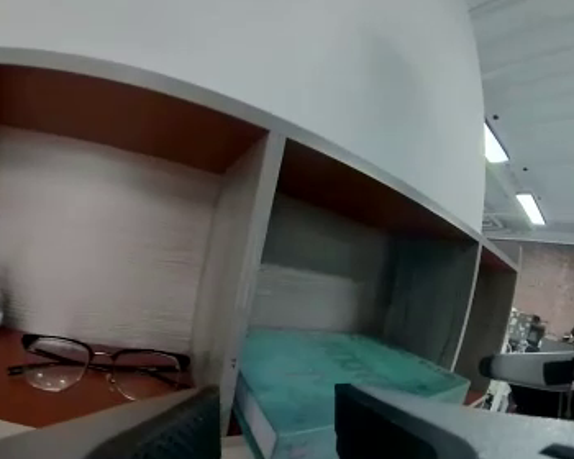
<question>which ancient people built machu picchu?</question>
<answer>the inca built machu picchu in the 15th century.</answer>
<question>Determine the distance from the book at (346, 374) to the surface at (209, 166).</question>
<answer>238 millimetres</answer>
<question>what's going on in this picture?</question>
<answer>it's a close view of a shelf with open compartments holding a pair of glasses and a thick teal book-like item, with gripper fingers at the bottom and a room with ceiling lights off to the right.</answer>
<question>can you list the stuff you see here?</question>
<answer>there's a pair of glasses, a teal book or box, a shelf with dividers, dark gripper fingers and some ceiling lights.</answer>
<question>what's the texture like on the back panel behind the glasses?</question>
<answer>it looks pale with faint, uneven horizontal streaks, a bit like wood grain.</answer>
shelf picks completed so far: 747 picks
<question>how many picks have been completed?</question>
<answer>747 picks have been completed so far.</answer>
